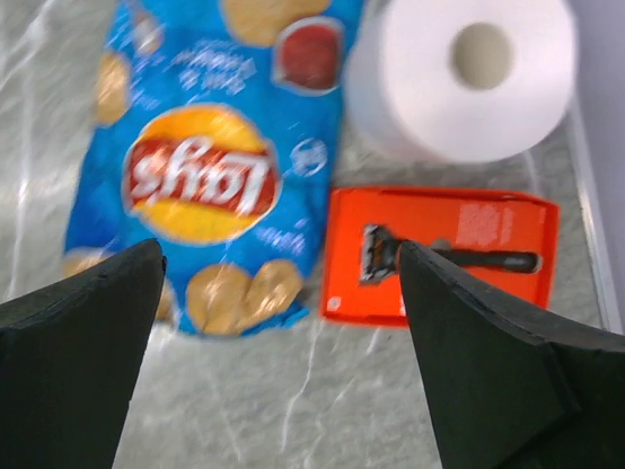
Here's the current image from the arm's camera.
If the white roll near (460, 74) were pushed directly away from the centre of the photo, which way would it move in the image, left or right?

right

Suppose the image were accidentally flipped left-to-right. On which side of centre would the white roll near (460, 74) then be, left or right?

left

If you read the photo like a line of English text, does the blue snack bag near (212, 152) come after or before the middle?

before

